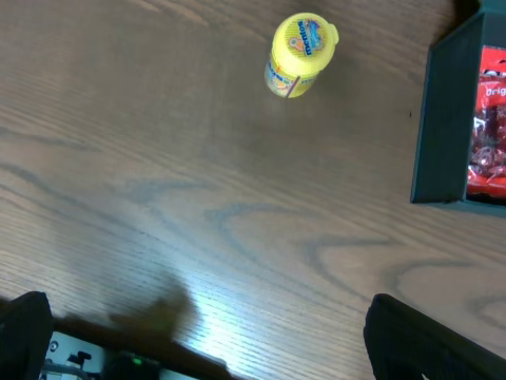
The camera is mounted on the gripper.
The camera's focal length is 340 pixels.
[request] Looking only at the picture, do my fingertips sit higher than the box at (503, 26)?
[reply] no
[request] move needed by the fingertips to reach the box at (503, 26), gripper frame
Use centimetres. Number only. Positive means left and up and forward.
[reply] (-29.2, 6.9, 29.9)
